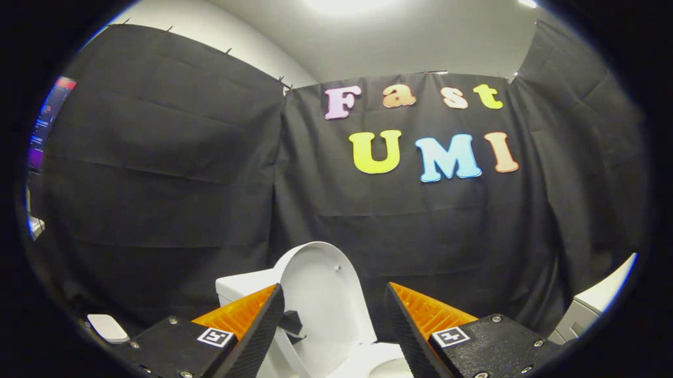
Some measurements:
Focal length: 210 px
the point at x=458, y=138 range from camera: 113.5 centimetres
the point at x=353, y=57 range from camera: 242.1 centimetres
the point at x=434, y=245 range from camera: 98.0 centimetres
